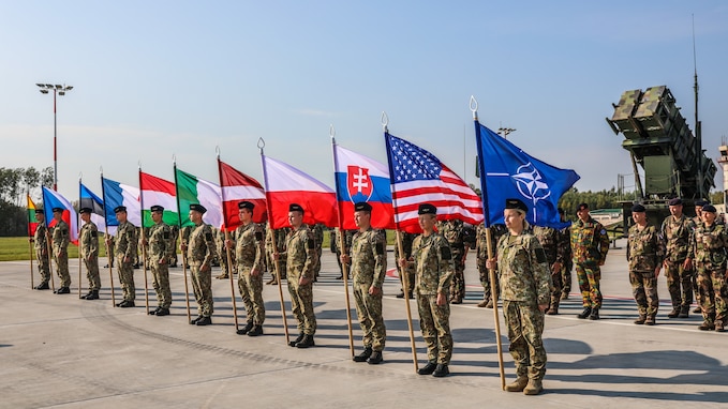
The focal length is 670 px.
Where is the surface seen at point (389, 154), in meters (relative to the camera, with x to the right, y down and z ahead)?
(0.31, -0.59, 7.99)

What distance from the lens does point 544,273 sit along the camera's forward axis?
6551mm

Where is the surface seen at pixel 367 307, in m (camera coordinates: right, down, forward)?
(0.04, 1.26, 8.15)

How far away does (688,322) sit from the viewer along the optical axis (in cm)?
1071

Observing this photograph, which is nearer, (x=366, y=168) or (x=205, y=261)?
(x=366, y=168)

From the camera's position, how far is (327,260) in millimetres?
27516

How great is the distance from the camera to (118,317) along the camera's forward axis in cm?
1245

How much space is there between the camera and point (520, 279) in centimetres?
663

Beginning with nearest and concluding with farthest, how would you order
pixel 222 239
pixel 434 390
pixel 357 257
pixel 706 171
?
pixel 434 390 < pixel 357 257 < pixel 222 239 < pixel 706 171

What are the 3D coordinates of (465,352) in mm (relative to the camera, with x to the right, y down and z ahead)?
(1302, 1899, 8586)

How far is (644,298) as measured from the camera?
421 inches

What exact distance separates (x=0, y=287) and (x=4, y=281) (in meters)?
2.14

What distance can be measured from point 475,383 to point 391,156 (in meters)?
2.77

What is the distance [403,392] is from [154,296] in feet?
34.8

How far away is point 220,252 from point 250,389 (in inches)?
540

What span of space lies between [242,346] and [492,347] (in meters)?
3.42

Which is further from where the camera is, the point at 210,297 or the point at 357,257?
the point at 210,297

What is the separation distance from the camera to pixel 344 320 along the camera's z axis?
11.6 meters

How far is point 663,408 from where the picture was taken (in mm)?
5918

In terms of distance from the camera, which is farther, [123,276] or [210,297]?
[123,276]

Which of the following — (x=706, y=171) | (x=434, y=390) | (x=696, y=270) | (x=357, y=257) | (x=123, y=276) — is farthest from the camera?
(x=706, y=171)

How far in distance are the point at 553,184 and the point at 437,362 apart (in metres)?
2.31

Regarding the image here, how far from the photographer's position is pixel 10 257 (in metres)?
33.7
